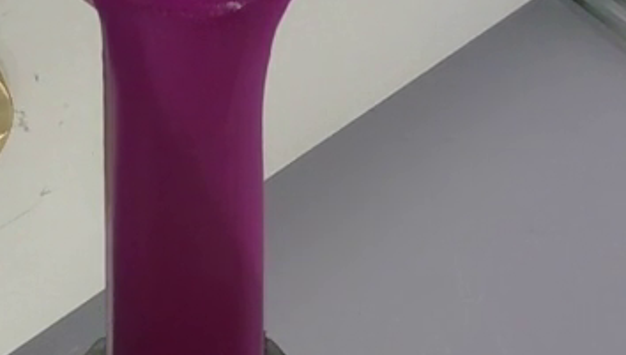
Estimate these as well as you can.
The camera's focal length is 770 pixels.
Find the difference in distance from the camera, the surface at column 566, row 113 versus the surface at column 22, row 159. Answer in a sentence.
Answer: The difference in camera distance, the surface at column 566, row 113 minus the surface at column 22, row 159, is 32.9 centimetres.
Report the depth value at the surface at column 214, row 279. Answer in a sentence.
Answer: From where the picture was taken, the surface at column 214, row 279 is about 10.5 centimetres away.
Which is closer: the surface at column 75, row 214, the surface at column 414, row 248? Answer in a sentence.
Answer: Weighing the surface at column 75, row 214 against the surface at column 414, row 248 for camera distance, the nearer is the surface at column 75, row 214.
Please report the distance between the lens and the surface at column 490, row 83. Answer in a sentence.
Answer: In camera coordinates, the surface at column 490, row 83 has a depth of 71.0 centimetres.
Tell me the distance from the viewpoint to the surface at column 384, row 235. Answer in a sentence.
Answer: From the viewpoint of this photo, the surface at column 384, row 235 is 62.9 centimetres away.
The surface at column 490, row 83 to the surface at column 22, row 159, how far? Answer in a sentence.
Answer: In the real scene, the surface at column 490, row 83 and the surface at column 22, row 159 are separated by 45.7 centimetres, point to point.
